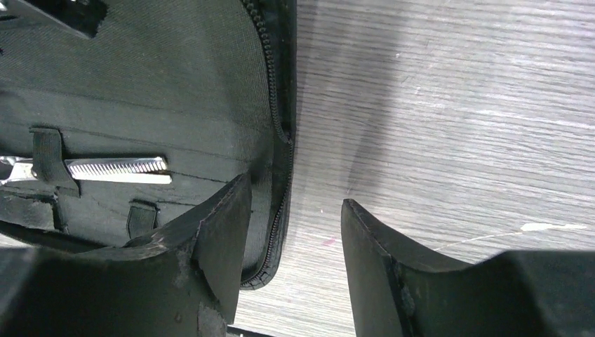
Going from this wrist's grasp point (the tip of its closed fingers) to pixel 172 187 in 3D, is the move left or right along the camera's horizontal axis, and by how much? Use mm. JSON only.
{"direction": "left", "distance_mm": 66}

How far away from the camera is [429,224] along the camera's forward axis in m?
0.158

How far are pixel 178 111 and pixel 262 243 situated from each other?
0.283 ft

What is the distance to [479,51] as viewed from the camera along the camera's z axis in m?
0.113

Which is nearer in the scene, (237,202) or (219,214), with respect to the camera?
(219,214)

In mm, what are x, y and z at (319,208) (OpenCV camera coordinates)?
(11, 21, 165)

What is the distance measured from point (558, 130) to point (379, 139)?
0.072 m

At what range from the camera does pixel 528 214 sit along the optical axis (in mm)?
146

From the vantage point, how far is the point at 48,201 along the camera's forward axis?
18.4 cm

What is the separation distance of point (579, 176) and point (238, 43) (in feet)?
0.517

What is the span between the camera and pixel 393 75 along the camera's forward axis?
123mm

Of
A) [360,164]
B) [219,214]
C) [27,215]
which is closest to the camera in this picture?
[219,214]

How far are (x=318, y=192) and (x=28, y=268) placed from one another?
0.435 ft

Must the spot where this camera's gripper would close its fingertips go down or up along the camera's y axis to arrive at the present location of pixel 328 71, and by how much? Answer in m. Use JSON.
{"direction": "up", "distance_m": 0.058}

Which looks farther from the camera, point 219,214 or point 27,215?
point 27,215

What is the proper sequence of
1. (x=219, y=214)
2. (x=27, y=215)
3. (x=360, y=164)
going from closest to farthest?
1. (x=219, y=214)
2. (x=360, y=164)
3. (x=27, y=215)

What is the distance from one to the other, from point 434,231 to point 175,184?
0.141 m

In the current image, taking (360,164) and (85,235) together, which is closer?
(360,164)

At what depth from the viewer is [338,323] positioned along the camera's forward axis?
0.216m

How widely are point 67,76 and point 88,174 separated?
0.053 m

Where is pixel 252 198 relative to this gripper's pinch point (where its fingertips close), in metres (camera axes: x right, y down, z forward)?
(-0.022, -0.002, 0.013)

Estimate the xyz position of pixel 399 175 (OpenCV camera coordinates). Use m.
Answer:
(0.048, 0.003, 0.146)

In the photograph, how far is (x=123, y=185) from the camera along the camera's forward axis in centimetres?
16.9

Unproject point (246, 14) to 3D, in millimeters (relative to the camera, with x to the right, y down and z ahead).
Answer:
(-20, -59, 114)

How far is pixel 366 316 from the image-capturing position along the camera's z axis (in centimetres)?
8.9

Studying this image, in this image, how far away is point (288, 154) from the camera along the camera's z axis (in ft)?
0.468

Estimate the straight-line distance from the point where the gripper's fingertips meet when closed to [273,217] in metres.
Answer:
0.021
